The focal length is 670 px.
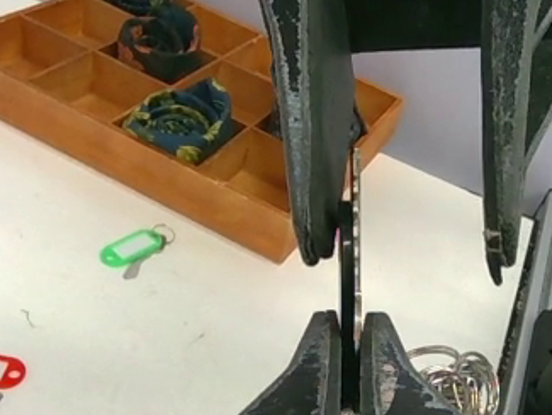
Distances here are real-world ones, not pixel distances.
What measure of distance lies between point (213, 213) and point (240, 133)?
0.265 feet

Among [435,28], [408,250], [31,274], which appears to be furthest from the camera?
[408,250]

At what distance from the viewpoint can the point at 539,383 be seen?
45.9cm

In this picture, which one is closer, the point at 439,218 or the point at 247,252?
the point at 247,252

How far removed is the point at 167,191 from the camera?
554 millimetres

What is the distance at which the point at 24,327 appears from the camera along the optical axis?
44.9 centimetres

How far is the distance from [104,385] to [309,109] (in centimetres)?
34.8

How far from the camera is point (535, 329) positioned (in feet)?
1.707

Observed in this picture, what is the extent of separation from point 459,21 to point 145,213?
41.8 centimetres

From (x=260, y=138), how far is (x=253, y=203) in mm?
96

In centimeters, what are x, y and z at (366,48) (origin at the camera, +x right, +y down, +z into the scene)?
(2.4, -4.3, 18.0)

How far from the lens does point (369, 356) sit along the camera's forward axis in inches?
4.42

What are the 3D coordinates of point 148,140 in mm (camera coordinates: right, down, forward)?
(-99, -52, 546)

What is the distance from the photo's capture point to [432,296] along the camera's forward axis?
1.786 feet

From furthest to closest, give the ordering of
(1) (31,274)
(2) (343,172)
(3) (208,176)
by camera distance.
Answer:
(3) (208,176) → (1) (31,274) → (2) (343,172)

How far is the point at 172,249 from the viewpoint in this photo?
52.9 cm

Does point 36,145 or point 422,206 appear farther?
point 422,206

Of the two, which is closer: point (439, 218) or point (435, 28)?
point (435, 28)

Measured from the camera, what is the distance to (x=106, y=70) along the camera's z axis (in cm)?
64.0

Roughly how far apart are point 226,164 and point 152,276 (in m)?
0.124

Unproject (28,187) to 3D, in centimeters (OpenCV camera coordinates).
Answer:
(-19.4, -1.5, 55.3)

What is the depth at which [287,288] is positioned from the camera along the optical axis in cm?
52.0

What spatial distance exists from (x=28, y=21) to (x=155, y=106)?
0.569 ft
